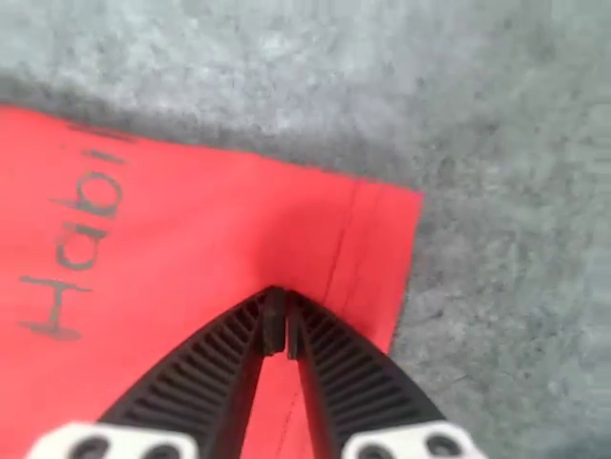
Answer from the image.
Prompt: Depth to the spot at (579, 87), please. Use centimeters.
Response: Around 12.3 cm.

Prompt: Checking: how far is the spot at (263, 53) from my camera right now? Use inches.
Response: Around 4.7 in.

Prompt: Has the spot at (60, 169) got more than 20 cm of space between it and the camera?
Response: No.

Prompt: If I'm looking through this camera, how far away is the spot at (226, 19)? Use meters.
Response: Around 0.117 m.

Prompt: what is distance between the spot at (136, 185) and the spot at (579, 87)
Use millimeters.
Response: Around 129 mm.

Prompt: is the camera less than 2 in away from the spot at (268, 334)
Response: No.

